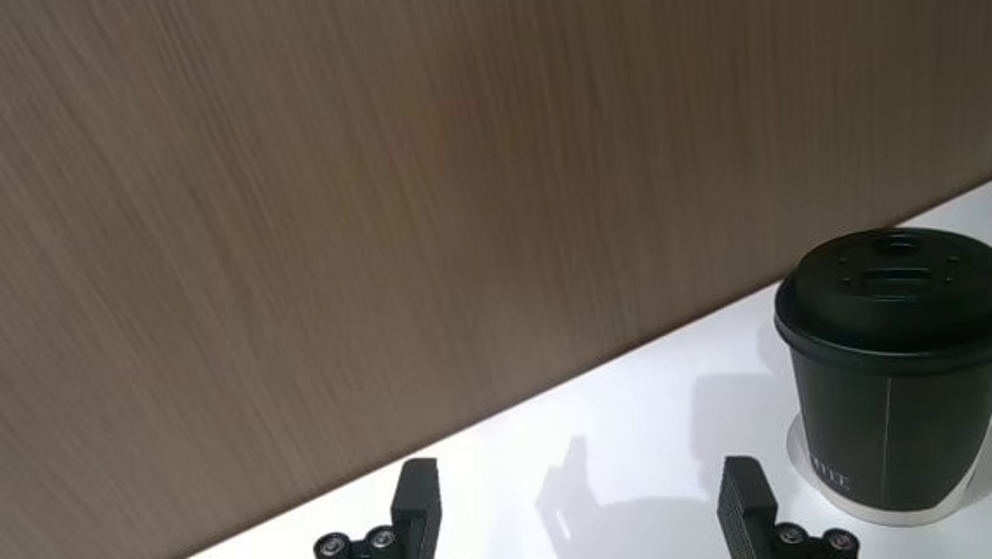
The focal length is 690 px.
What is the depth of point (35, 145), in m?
0.269
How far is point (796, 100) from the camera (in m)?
0.435
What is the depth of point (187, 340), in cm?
32.3
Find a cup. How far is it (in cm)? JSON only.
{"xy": [902, 323], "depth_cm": 22.7}
